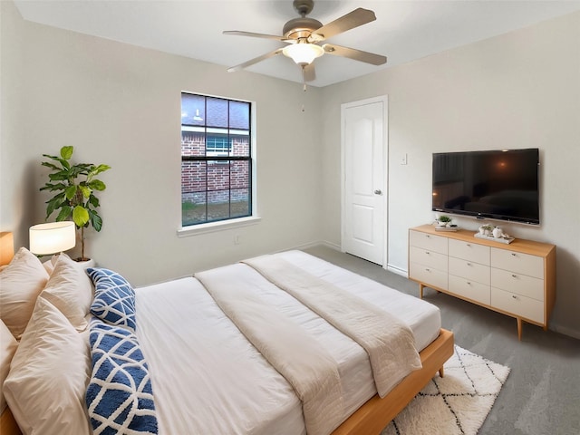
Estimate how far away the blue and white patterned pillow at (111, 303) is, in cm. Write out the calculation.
Edge pixels: (110, 270), (110, 324)
Actual size ≈ 30.6 cm
Size in pixels = 324 - 270 = 54 px
Focal length ≈ 300 px
Depth = focal length · actual size / size in pixels = 300 · 30.6 / 54 = 170.0 cm
